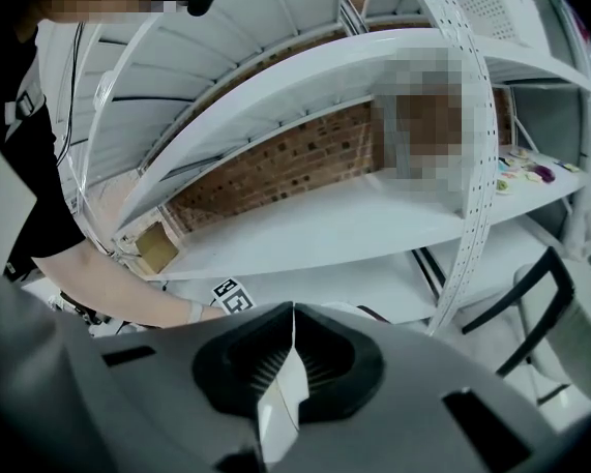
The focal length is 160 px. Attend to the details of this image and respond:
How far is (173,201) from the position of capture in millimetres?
1253

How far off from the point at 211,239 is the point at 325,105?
37.01 inches

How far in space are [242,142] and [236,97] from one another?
0.592 metres

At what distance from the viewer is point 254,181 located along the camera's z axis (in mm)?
1010

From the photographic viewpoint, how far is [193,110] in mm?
715

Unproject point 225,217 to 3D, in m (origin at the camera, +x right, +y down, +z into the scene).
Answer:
(-0.592, -0.153, 1.247)

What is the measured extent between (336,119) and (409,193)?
568 millimetres

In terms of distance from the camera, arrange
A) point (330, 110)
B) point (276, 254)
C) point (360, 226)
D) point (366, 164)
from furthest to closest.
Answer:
point (366, 164)
point (330, 110)
point (276, 254)
point (360, 226)

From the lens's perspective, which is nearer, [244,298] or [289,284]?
[244,298]

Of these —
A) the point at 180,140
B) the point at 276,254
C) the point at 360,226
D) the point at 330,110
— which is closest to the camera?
the point at 180,140

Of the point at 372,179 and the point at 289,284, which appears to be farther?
the point at 289,284

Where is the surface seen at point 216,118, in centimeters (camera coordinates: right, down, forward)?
(-16.1, -23.7, 25.0)

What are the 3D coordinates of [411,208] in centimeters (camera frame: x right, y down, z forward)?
(34.4, -8.0, 39.5)

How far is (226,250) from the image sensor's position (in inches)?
25.73

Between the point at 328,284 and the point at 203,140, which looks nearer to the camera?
the point at 203,140

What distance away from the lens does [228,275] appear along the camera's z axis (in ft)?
1.854

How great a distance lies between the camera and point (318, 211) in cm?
62.5

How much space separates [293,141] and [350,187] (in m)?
0.438

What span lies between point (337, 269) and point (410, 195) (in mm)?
554

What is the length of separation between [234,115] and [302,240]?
38.1cm

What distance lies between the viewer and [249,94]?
0.216m

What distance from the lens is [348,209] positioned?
544 mm

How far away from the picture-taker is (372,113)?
645 mm
